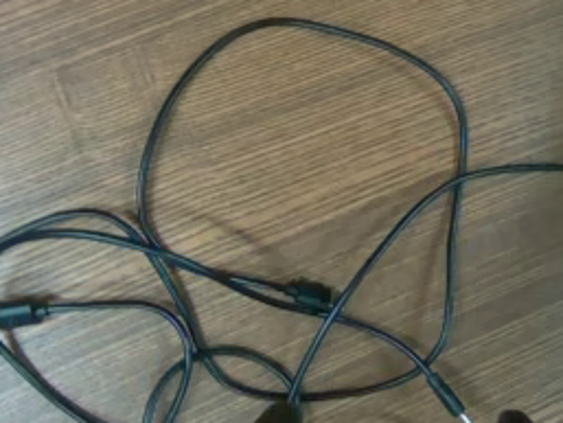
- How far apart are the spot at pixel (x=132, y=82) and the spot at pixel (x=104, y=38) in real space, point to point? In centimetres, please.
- ~2.2 cm
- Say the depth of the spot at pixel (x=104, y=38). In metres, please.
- ~0.321 m
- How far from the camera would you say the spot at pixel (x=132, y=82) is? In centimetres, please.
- ~32.1 cm
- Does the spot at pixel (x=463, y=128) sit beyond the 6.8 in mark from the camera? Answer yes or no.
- yes
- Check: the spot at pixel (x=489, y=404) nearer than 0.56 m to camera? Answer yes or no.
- yes
